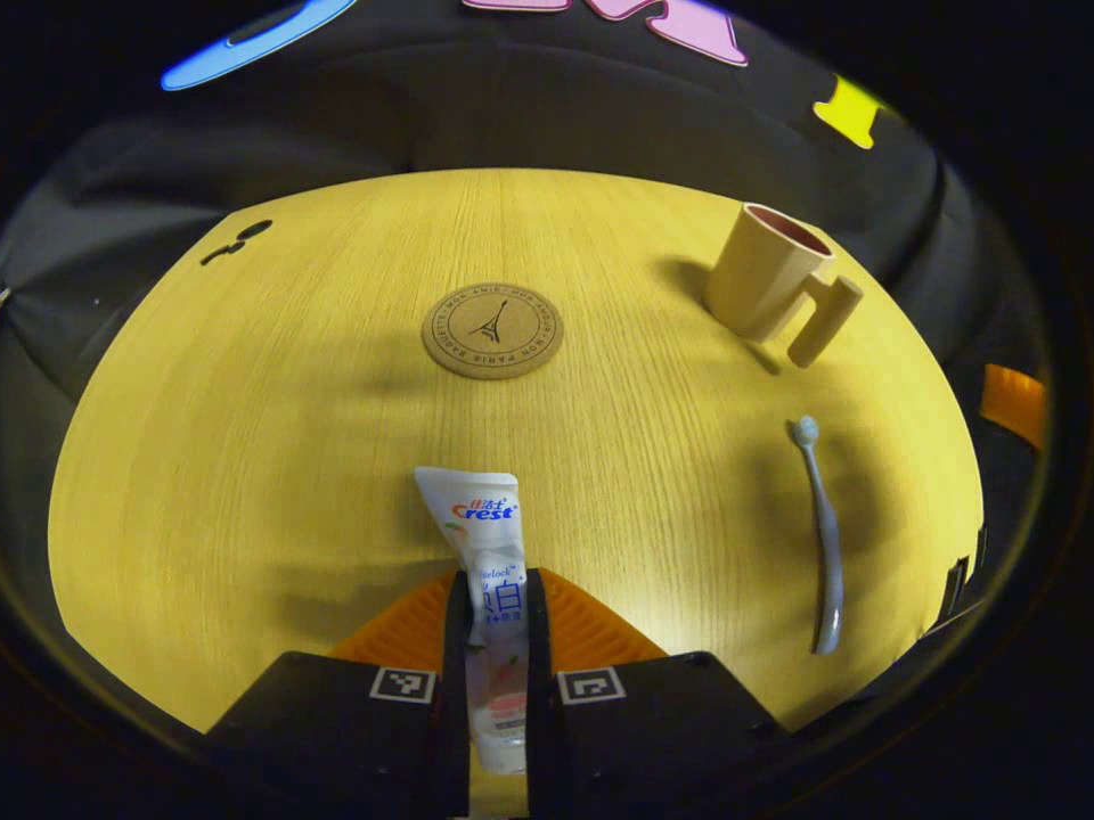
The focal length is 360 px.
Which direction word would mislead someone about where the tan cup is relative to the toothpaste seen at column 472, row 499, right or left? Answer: Left
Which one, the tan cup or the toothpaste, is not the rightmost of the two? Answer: The toothpaste
